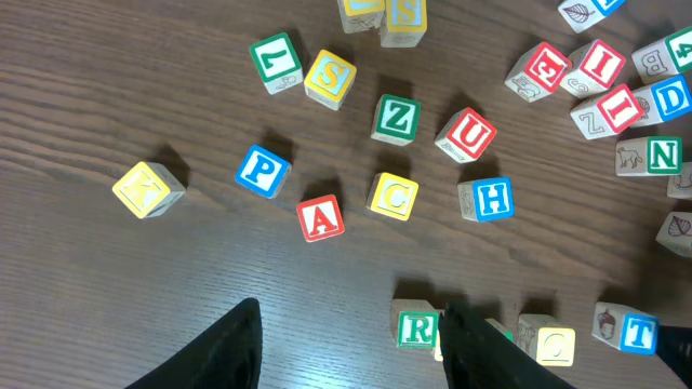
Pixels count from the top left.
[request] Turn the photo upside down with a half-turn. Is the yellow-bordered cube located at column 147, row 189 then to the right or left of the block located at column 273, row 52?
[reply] right
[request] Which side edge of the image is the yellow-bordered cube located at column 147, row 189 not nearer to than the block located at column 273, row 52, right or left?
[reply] right
